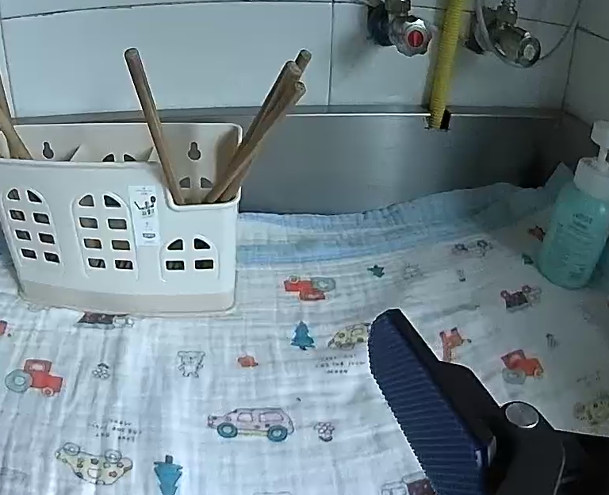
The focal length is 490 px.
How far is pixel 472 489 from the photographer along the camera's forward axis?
75 mm

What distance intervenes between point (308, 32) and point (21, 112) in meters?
0.307

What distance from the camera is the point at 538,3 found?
0.474 metres

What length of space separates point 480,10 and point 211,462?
46.8cm

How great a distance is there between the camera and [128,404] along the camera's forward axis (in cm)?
31.1

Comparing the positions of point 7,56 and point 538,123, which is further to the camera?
point 538,123

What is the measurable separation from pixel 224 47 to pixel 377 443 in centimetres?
37.0

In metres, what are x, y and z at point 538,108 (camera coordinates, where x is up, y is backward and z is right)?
(0.158, -0.551, 0.306)

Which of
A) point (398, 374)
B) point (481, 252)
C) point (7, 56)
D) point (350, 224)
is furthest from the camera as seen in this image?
point (350, 224)

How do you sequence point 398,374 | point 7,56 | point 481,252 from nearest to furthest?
point 398,374 < point 7,56 < point 481,252

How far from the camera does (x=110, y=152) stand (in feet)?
1.183

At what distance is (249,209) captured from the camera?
518 mm

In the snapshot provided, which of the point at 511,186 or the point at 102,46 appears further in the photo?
the point at 511,186

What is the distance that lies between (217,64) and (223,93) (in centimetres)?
3.0

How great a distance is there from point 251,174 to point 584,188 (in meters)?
0.341

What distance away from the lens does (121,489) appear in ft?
0.846

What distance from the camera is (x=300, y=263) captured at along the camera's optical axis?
1.511ft

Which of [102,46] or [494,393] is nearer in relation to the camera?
[494,393]

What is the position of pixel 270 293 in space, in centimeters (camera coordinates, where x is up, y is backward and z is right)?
(-4.0, -42.5, -2.9)

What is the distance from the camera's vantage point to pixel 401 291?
1.430 ft

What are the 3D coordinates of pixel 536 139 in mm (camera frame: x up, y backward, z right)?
(120, -553, 297)

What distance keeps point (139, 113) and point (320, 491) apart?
0.380 m

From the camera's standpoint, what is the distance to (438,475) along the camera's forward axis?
0.087m
